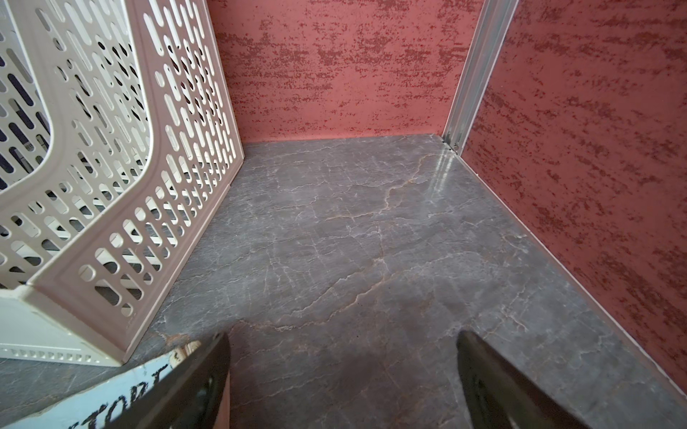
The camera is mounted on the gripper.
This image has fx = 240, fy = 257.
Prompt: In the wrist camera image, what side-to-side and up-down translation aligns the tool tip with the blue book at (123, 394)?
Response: Pointing the fingers straight at the blue book at (123, 394) calls for a shift of 12.0 cm to the left and 5.7 cm down.

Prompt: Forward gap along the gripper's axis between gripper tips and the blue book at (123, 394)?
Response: Depth-wise, along the approach, the blue book at (123, 394) lies in front of the fingers by 1.3 cm.

